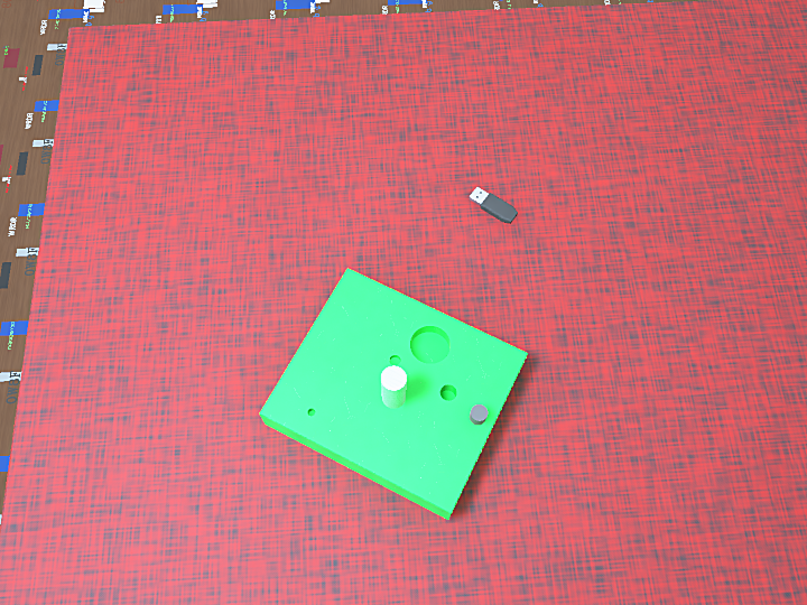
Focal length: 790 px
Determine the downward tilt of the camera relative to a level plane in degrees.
66
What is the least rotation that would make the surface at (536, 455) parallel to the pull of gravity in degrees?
90
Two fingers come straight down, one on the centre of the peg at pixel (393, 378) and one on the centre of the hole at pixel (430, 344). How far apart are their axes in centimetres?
4.8
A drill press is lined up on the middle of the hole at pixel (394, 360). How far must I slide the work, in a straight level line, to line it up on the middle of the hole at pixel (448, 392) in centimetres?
4.5
